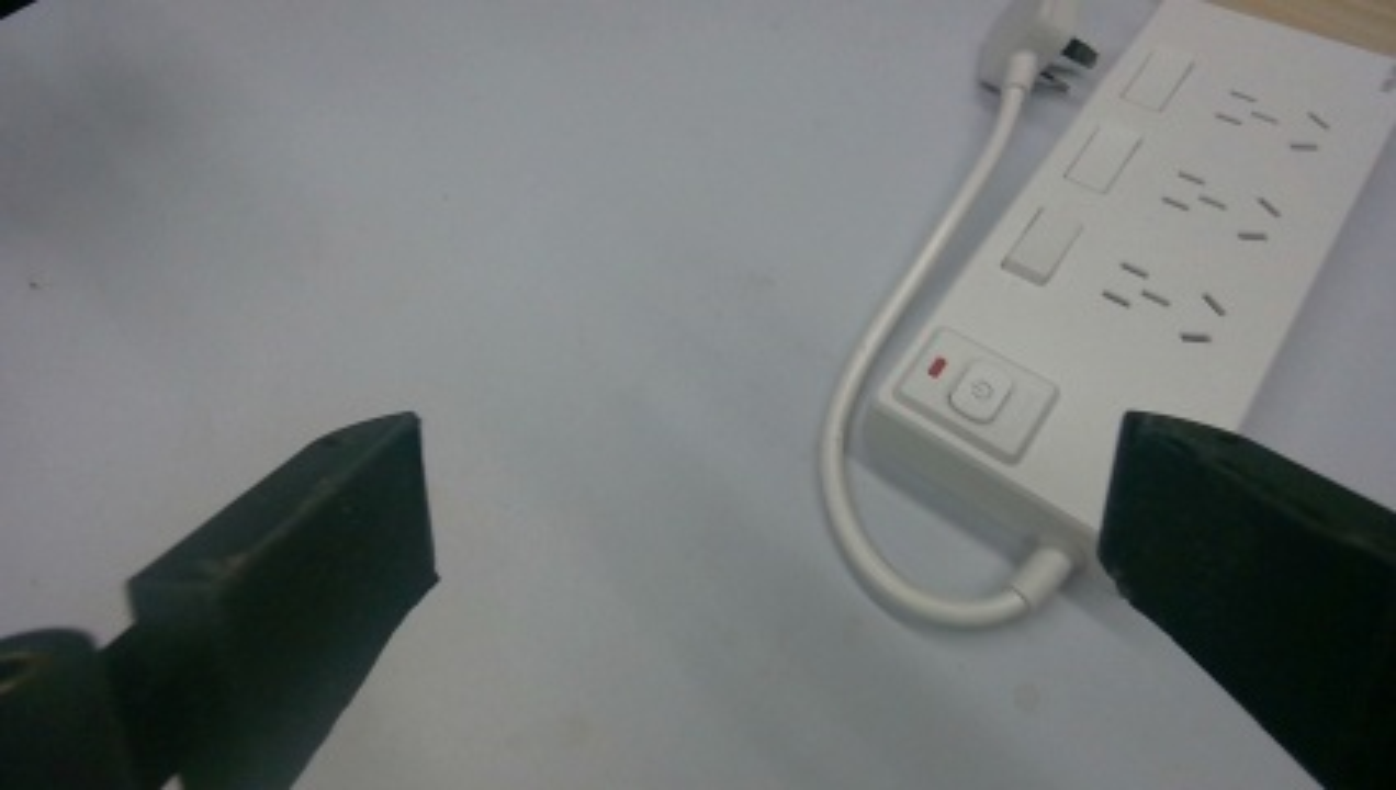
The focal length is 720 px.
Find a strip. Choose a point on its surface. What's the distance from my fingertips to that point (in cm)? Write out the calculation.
Where the fingertips would meet: at (753, 435), depth ≈ 11.2 cm
Strip: at (1154, 248), depth ≈ 22.0 cm
Ahead = object depth − fingertip depth = 22.0 − 11.2 = 10.8 cm
Right of the fingertips ≈ 13.3 cm
Down from the fingertips ≈ -5.2 cm
Straight-line distance = √(ahead² + right² + down²) = √(10.8² + 13.3² + (-5.2)²) = 17.9 cm
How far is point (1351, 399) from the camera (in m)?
0.217
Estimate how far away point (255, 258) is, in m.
0.287
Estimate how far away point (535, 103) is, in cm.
31.5
